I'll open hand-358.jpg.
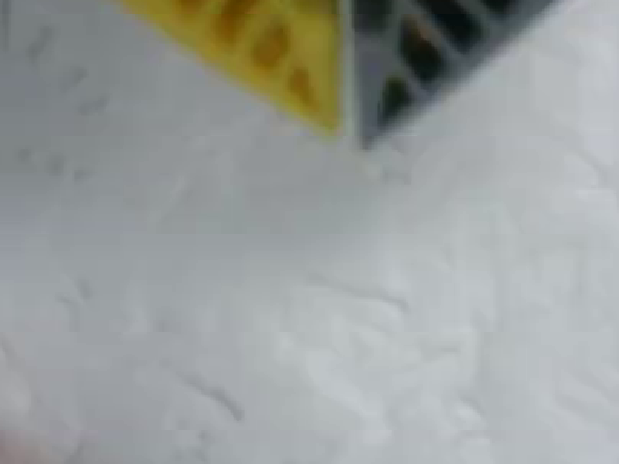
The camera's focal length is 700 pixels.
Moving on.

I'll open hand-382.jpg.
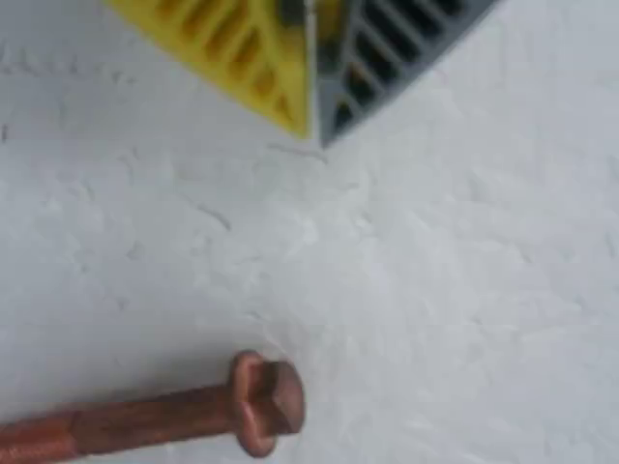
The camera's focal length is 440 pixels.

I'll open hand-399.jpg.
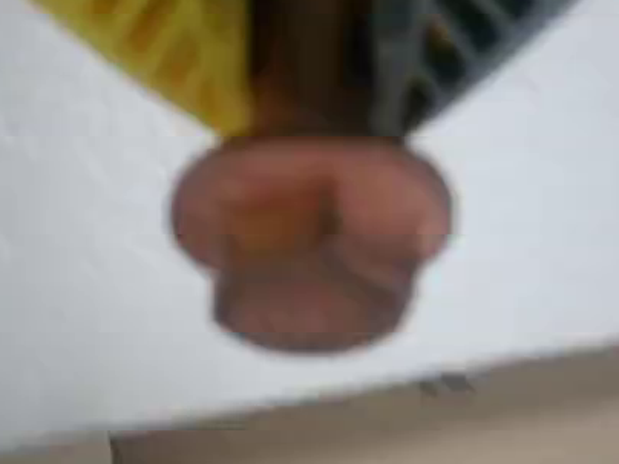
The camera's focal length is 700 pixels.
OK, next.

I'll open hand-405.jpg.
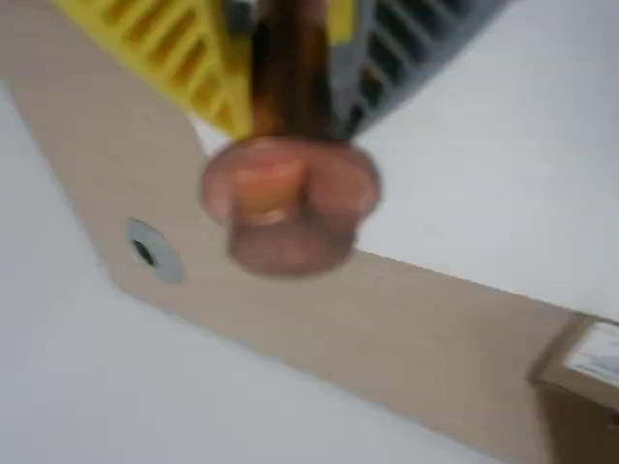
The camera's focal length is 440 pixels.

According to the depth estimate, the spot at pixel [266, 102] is 9 cm from the camera.
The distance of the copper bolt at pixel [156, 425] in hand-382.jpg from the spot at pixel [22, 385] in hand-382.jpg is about 6 cm.
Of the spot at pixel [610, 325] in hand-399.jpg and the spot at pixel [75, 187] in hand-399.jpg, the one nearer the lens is the spot at pixel [610, 325] in hand-399.jpg.
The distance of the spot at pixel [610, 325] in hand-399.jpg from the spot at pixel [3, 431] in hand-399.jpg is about 23 cm.
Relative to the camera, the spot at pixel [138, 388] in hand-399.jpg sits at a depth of 27 cm.
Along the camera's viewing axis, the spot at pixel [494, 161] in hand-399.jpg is 23 cm out.
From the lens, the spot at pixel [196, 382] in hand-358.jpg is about 14 cm away.
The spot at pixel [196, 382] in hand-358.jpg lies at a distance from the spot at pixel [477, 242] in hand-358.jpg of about 7 cm.
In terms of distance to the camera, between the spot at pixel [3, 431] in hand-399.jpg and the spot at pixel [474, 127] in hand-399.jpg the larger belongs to the spot at pixel [3, 431] in hand-399.jpg.
